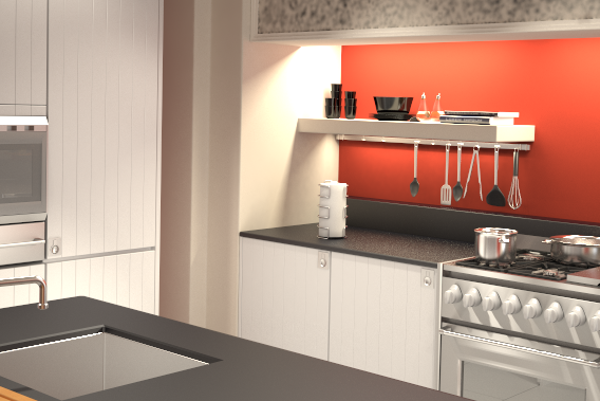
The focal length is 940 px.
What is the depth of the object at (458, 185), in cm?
519.2
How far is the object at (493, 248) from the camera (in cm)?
435.0
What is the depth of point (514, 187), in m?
4.923
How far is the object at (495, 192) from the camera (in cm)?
505.1
